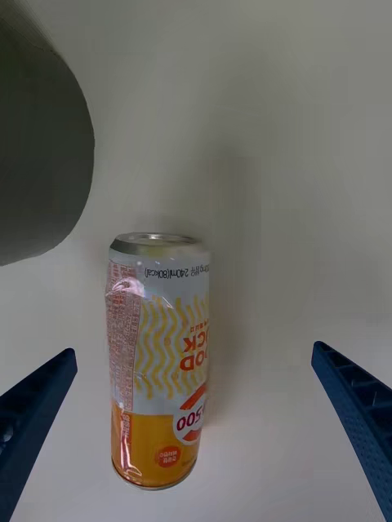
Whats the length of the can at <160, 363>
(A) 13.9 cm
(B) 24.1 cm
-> (A)
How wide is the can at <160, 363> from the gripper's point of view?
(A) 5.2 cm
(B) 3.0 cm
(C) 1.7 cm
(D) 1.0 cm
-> (A)
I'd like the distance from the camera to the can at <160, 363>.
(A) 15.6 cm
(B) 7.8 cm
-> (A)
